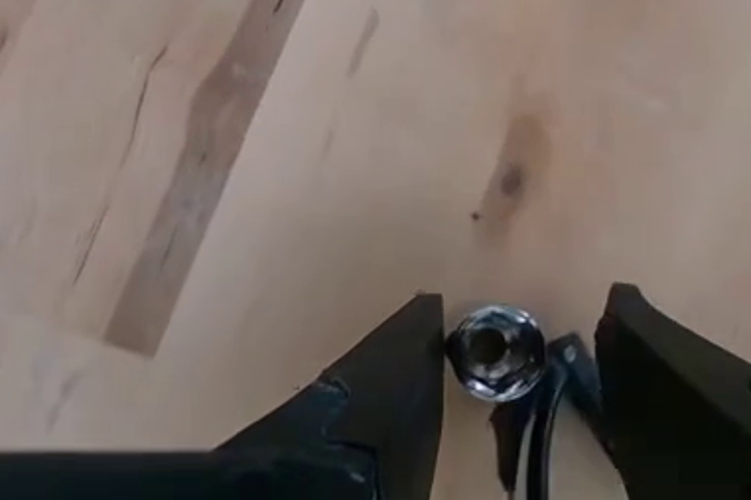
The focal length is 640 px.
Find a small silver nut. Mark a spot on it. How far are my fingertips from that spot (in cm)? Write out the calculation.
Where the fingertips would meet: pixel (521, 326), depth ~ 11.0 cm
Small silver nut: pixel (493, 345), depth ~ 11.5 cm
Ahead = object depth - fingertip depth = 11.5 - 11.0 = 0.5 cm
Right of the fingertips ~ -0.5 cm
Down from the fingertips ~ 0.4 cm
Distance = sqrt(ahead**2 + right**2 + down**2) = sqrt(0.5**2 + (-0.5)**2 + 0.4**2) = 0.8 cm
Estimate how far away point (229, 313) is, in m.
0.114
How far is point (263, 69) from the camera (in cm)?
11.8
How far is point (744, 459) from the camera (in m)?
0.061
